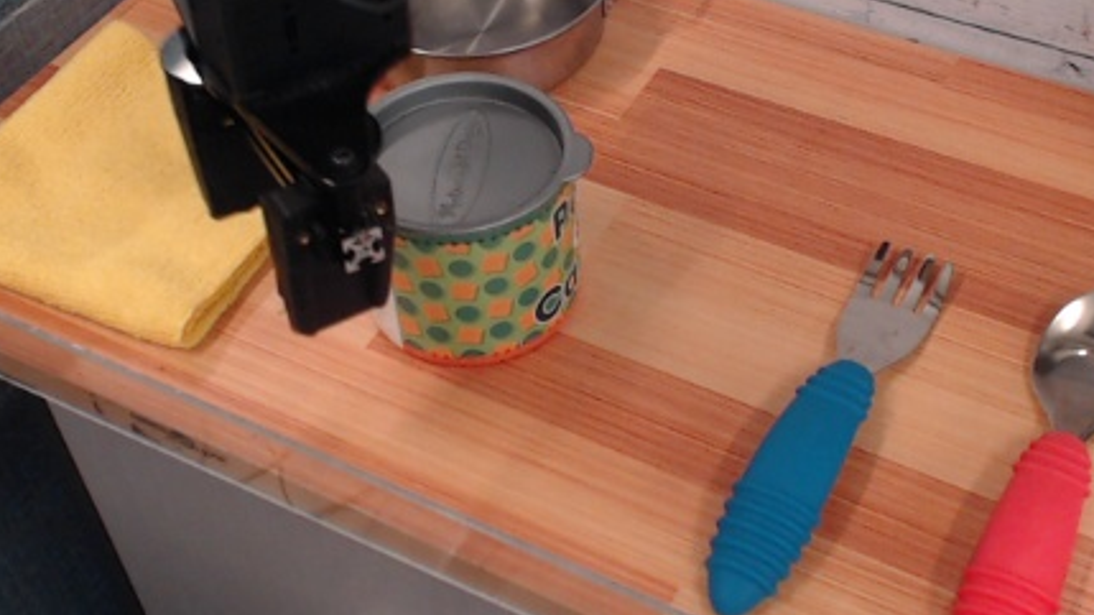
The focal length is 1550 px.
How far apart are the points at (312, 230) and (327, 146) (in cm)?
2.3
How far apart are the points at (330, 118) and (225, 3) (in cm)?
3.6
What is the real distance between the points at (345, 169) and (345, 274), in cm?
5.2
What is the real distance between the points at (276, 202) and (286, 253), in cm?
1.4
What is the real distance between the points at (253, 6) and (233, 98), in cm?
2.7
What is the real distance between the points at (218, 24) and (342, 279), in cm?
7.5
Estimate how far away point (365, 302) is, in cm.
40.6
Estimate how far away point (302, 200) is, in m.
0.365
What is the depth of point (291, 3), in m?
0.360
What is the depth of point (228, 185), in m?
0.433
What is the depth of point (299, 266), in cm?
37.3
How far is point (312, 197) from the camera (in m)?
0.365
